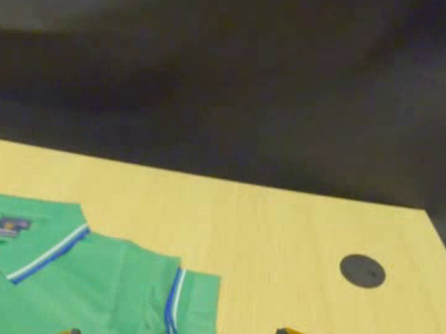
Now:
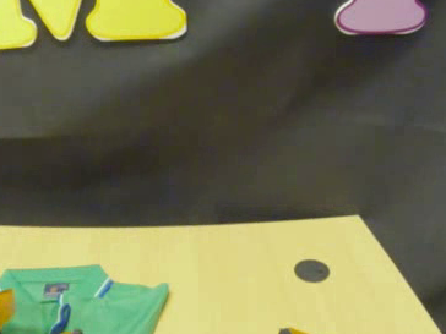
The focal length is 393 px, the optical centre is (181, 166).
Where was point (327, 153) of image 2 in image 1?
[413, 119]
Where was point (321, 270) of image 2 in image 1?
[374, 273]
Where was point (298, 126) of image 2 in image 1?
[385, 74]
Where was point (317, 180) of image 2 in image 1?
[392, 153]
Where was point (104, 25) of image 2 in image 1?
out of view
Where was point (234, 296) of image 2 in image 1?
[250, 288]
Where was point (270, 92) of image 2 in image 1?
[359, 20]
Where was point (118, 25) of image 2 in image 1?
out of view
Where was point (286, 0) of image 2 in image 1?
out of view
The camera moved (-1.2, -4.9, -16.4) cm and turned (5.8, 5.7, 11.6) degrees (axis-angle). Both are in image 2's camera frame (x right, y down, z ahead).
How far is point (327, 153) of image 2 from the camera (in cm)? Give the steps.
Match in image 1: (413, 119)
Lens distortion: too large to triangulate
Depth by eye: about 61.6 cm
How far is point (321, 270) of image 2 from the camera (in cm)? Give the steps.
Match in image 1: (374, 273)
Lens distortion: too large to triangulate
Depth by eye: about 54.0 cm
